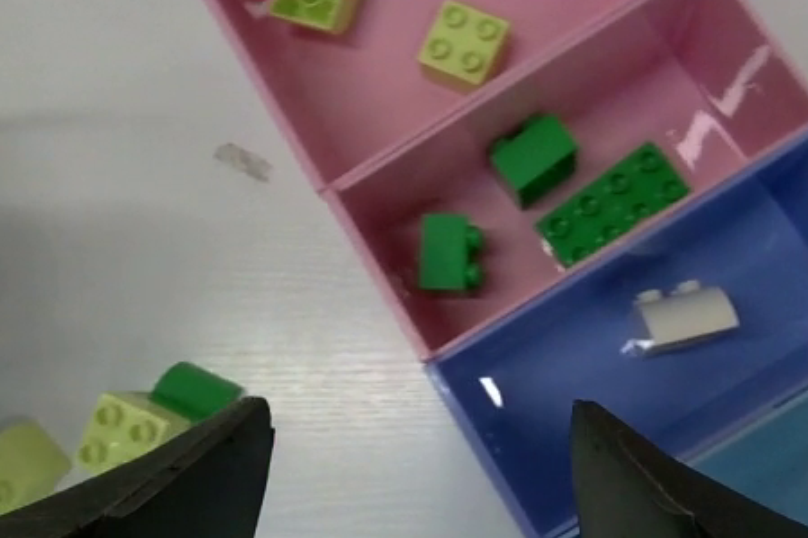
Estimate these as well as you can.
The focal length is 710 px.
Input: Which way along the image's horizontal axis does the pale yellow-green lego at pixel (18, 468) need to go to meet the dark green lego at pixel (641, 184)? Reply with left or right. Answer in JSON.
Output: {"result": "right"}
Input: In the photo, compared with the dark green lego at pixel (641, 184), is the pale yellow-green lego at pixel (18, 468) down or up? Answer in JSON.
Output: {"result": "down"}
